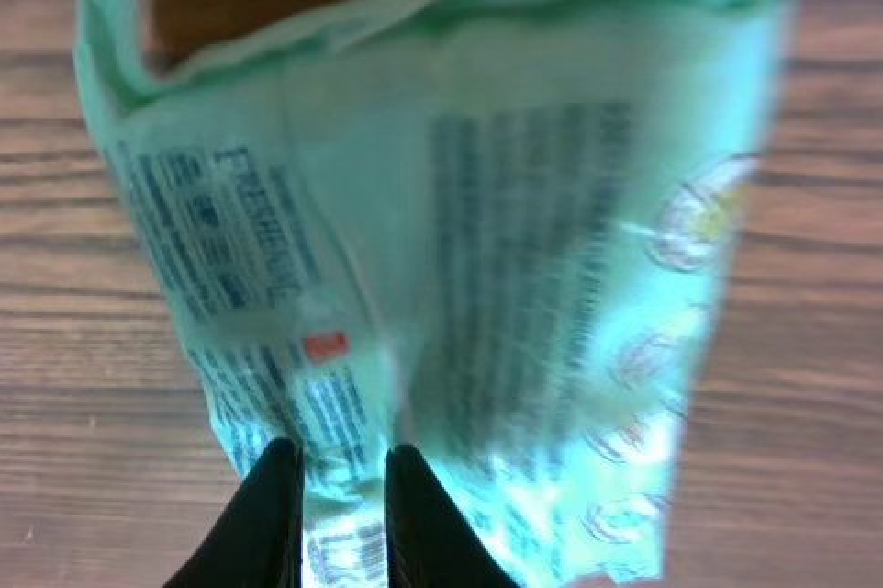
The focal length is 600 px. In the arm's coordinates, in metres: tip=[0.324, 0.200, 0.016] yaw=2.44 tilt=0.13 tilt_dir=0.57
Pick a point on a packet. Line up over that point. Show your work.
Packet: pixel (432, 173)
Going straight down, the gripper lands at: (361, 431)
Offset right in the picture ≈ 0.009 m
Offset up in the picture ≈ 0.045 m
Picture right, in the arm's axes = (cos(yaw), sin(yaw)) = (cos(2.44), sin(2.44)) = (-0.764, 0.645)
Picture up, in the arm's axes = (-sin(yaw), cos(yaw)) = (-0.645, -0.764)
Move = offset right · picture right + offset up · picture up = 0.009 · (-0.764, 0.645) + 0.045 · (-0.645, -0.764) = (-0.036, -0.029) m
New position = tip + move = (0.324, 0.200) + (-0.036, -0.029) = (0.288, 0.171) m
Length of the move = √((-0.036)² + (-0.029)²) = 0.046 m
Lined up before the move (within 0.02 m)? 0.046 ≥ 0.02, so no
